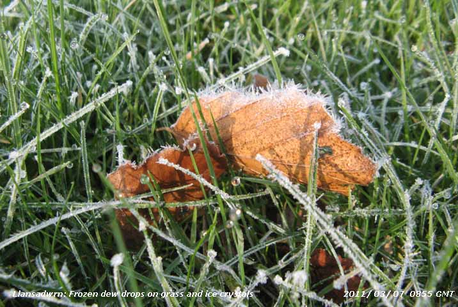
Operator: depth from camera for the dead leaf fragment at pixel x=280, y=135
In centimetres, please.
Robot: About 18.3 centimetres.
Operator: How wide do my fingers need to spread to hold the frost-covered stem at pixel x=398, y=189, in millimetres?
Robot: About 2 millimetres.
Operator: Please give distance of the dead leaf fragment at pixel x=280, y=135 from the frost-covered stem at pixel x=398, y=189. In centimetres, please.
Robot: Straight line: 3.6 centimetres.
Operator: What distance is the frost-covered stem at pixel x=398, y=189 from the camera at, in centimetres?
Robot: Approximately 17.7 centimetres.
